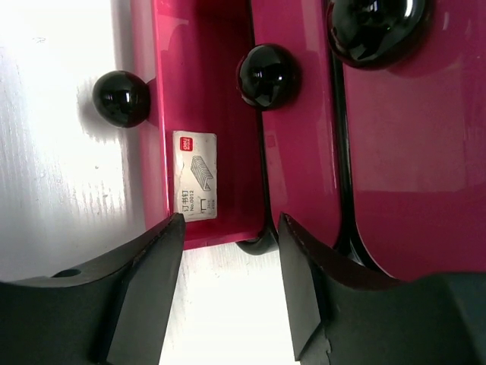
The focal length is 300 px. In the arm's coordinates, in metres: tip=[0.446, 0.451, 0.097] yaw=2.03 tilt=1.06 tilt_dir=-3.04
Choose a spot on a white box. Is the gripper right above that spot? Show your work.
White box: pixel (194, 148)
Where the gripper would land: (197, 217)
Error right in the picture ≈ -0.004 m
Error up in the picture ≈ 0.042 m
Picture right, in the arm's axes = (cos(yaw), sin(yaw)) = (cos(2.03), sin(2.03)) = (-0.443, 0.896)
Picture up, in the arm's axes = (-sin(yaw), cos(yaw)) = (-0.896, -0.443)
Move = error right × picture right + error up × picture up = -0.004 × (-0.443, 0.896) + 0.042 × (-0.896, -0.443) = (-0.036, -0.022) m
New position = tip + move = (0.446, 0.451) + (-0.036, -0.022) = (0.410, 0.429) m
Distance to move = √((-0.036)² + (-0.022)²) = 0.042 m
Lined up (within 0.02 m)? 0.042 ≥ 0.02, so no
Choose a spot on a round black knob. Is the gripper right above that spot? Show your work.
Round black knob: pixel (120, 93)
Where the gripper would land: (197, 217)
Error right in the picture ≈ -0.049 m
Error up in the picture ≈ 0.065 m
Picture right, in the arm's axes = (cos(yaw), sin(yaw)) = (cos(2.03), sin(2.03)) = (-0.443, 0.896)
Picture up, in the arm's axes = (-sin(yaw), cos(yaw)) = (-0.896, -0.443)
Move = error right × picture right + error up × picture up = -0.049 × (-0.443, 0.896) + 0.065 × (-0.896, -0.443) = (-0.037, -0.073) m
New position = tip + move = (0.446, 0.451) + (-0.037, -0.073) = (0.409, 0.378) m
Distance to move = √((-0.037)² + (-0.073)²) = 0.082 m
Lined up (within 0.02 m)? 0.082 ≥ 0.02, so no
